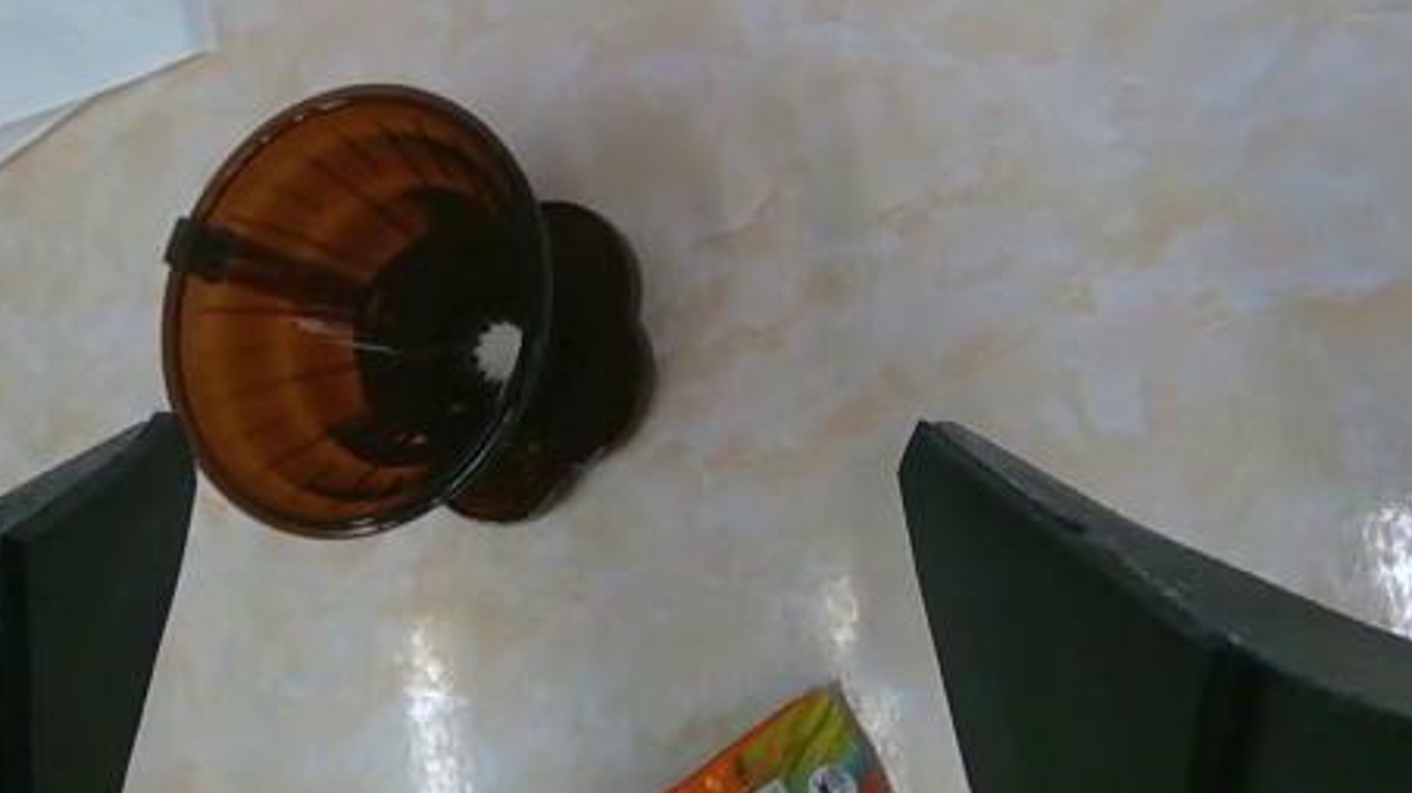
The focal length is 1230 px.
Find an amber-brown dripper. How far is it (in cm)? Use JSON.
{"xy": [401, 335], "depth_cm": 35.2}
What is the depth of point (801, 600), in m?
0.307
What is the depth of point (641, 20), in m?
0.357
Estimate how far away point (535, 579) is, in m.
0.337
